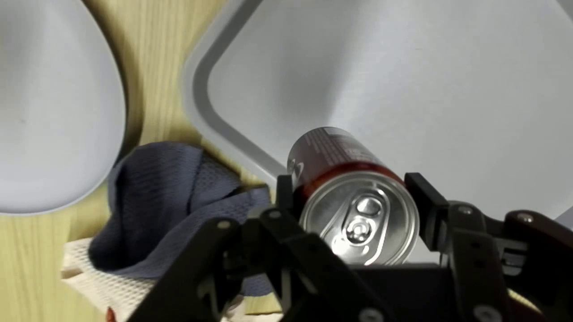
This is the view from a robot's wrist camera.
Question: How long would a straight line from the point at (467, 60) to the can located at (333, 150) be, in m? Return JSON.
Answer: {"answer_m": 0.201}

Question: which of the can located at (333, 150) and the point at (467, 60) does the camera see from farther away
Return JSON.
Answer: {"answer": "point at (467, 60)"}

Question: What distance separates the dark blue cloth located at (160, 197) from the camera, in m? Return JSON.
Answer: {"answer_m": 0.328}

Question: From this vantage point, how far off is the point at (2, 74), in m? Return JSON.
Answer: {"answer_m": 0.295}

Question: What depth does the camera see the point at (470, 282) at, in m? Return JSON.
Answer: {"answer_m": 0.078}

